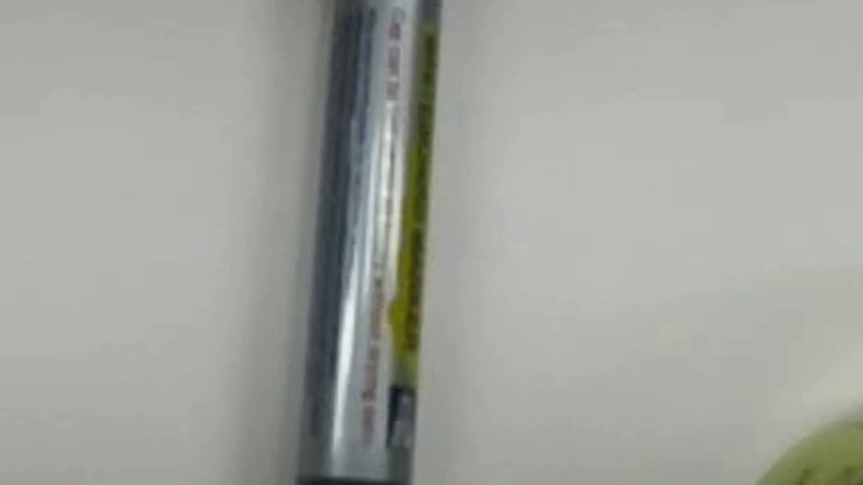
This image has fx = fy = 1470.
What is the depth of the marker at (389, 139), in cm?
25.0
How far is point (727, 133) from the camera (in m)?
0.254
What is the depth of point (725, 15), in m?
0.255
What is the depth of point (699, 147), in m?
0.254
